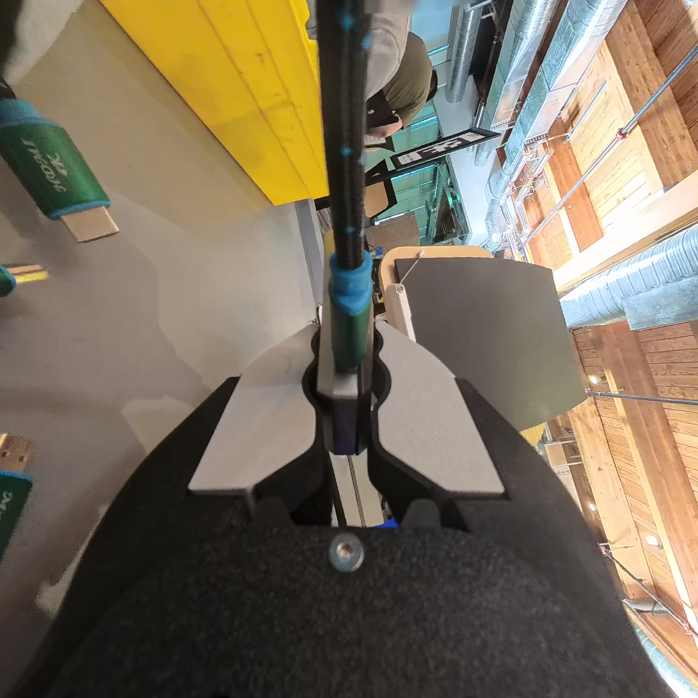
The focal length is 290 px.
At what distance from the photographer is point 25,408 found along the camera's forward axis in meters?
0.09

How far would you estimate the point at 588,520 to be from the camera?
4877 millimetres

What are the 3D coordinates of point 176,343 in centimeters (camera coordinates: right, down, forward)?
(-9.4, -0.3, 16.0)

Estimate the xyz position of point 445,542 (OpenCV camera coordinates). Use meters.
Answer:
(0.017, 0.033, 0.050)

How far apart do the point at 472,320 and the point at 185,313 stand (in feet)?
1.35

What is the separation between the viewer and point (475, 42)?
4.41 m

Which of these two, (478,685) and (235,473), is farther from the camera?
(235,473)

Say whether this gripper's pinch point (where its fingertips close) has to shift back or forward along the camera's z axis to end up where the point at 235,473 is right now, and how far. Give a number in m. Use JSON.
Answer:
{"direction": "back", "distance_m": 0.078}

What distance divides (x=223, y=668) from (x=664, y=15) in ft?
14.76

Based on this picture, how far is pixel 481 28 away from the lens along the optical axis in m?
4.37

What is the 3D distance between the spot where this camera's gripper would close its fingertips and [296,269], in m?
0.30

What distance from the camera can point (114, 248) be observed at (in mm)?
136

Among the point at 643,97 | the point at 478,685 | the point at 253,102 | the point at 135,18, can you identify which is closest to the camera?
the point at 478,685

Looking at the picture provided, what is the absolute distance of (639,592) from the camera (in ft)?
13.84

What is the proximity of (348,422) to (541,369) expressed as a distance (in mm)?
549

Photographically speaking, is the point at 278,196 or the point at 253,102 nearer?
the point at 253,102

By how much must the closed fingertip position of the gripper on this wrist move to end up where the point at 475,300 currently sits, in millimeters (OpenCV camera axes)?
(206, -68, 333)

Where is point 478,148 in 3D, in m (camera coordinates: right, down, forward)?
(2.172, -3.363, 4.922)

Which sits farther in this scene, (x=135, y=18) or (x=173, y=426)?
(x=135, y=18)

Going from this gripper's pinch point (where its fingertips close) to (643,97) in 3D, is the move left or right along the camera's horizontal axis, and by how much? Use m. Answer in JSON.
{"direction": "right", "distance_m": 2.544}

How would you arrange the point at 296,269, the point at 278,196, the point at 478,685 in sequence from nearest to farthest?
1. the point at 478,685
2. the point at 278,196
3. the point at 296,269

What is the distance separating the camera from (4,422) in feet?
0.28

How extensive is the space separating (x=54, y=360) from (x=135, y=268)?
0.06 m

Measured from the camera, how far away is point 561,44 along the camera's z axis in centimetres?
268.1

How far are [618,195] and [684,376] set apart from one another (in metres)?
2.05

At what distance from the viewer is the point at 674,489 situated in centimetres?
324.8

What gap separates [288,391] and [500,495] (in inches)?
2.33
